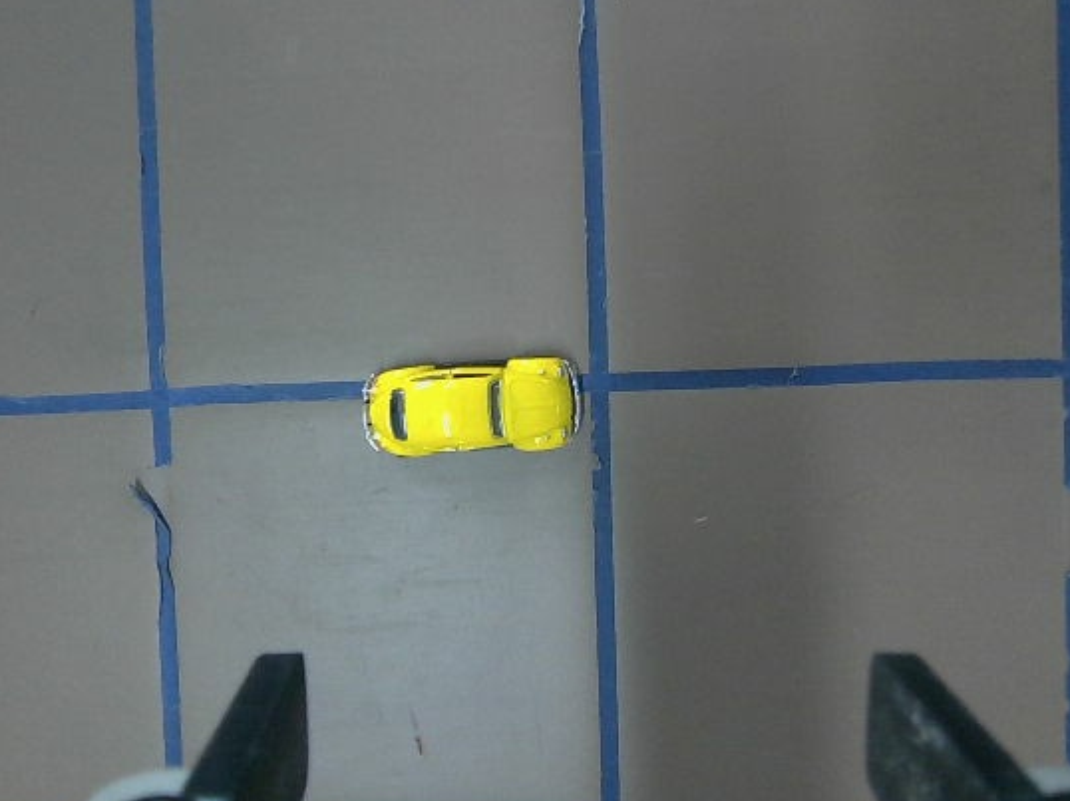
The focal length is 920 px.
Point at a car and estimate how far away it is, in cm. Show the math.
Location: (468, 408)
Endpoints: (364, 412), (582, 400)
Size in pixels = sqrt((582 - 364)^2 + (412 - 400)^2) = 218 px
Real size: about 11.4 cm
Distance = focal length * real size / size in pixels = 920 * 11.4 / 218 = 48.1 cm
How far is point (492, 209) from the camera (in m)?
0.493
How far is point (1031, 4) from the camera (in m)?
0.472
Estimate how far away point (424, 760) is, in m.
0.502
